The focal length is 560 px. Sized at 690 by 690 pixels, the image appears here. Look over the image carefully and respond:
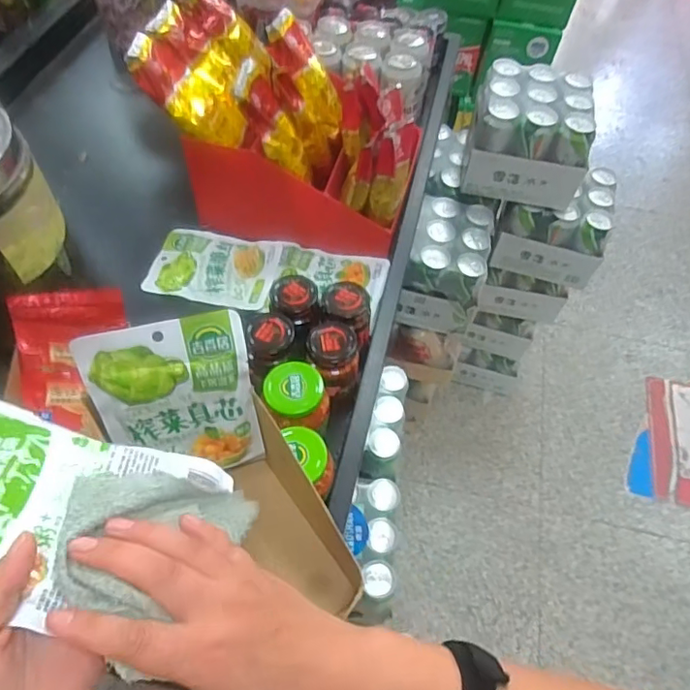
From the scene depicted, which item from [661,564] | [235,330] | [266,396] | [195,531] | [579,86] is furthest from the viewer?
[661,564]

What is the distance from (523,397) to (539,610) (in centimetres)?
55.2

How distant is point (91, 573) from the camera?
29.9 cm

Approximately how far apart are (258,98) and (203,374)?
39.7 centimetres

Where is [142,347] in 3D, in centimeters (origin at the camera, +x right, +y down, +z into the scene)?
(-16.1, 0.2, 44.7)

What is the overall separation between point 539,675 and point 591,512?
1188 millimetres

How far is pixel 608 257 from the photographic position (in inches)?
71.24

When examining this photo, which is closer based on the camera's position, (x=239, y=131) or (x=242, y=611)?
(x=242, y=611)

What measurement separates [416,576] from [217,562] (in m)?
1.083

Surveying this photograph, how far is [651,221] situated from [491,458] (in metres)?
1.041

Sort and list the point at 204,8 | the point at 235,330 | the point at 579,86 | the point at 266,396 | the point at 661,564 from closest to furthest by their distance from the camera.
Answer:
1. the point at 235,330
2. the point at 266,396
3. the point at 204,8
4. the point at 579,86
5. the point at 661,564

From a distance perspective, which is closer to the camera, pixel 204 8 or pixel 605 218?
pixel 204 8

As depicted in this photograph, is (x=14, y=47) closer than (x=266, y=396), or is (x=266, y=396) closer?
(x=266, y=396)

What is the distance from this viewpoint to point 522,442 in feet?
4.886

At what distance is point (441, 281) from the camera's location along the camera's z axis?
38.40 inches

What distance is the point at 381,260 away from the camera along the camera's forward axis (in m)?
0.823

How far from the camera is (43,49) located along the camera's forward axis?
998 millimetres

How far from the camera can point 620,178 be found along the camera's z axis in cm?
200.9

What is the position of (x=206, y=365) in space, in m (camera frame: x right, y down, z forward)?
(-0.114, 0.017, 0.464)

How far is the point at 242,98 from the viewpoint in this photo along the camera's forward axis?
0.666 metres

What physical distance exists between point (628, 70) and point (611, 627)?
6.355 feet

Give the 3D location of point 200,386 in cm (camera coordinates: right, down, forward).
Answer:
(-12.1, 3.4, 47.1)

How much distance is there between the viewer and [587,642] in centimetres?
124.2
